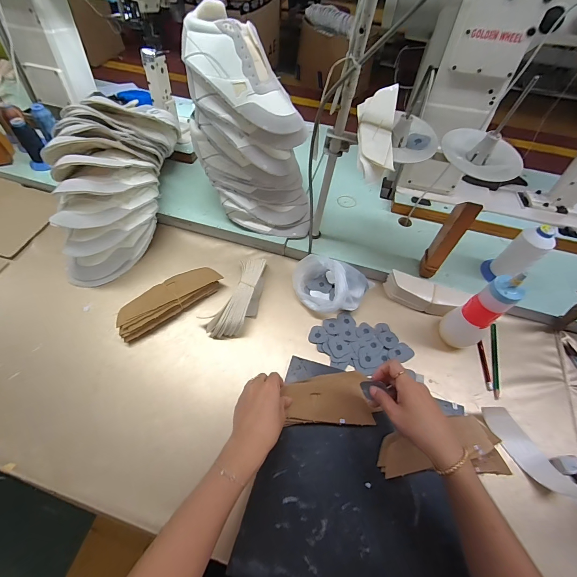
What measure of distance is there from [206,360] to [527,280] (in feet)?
2.330

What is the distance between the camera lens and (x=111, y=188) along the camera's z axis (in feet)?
1.847

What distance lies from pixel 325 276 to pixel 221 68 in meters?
0.415

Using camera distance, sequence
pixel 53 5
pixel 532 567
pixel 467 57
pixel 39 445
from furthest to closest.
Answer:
pixel 53 5
pixel 467 57
pixel 39 445
pixel 532 567

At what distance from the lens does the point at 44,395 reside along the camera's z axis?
49.6 cm

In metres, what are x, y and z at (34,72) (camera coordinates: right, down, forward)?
(-0.699, -0.594, 0.812)

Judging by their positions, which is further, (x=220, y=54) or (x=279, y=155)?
(x=279, y=155)

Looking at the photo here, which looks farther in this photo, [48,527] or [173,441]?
[48,527]

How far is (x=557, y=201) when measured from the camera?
2.337 ft

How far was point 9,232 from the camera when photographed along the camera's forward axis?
0.675 m

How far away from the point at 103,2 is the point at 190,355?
2.756 feet

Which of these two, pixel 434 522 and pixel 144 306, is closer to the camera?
pixel 434 522

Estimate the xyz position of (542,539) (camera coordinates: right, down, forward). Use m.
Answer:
(0.367, 0.363, 0.427)

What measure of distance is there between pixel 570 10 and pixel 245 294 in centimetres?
72.4

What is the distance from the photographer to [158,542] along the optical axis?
312mm

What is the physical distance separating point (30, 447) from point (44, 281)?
12.93 inches

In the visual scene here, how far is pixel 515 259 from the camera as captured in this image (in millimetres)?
594

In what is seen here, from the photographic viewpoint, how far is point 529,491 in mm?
449

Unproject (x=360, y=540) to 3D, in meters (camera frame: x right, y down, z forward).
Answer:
(0.096, 0.337, 0.395)

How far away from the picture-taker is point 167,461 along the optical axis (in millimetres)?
460

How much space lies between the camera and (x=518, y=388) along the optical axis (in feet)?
1.754

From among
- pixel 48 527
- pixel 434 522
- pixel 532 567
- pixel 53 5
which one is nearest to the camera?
pixel 532 567

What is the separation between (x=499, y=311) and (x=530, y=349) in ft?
0.686
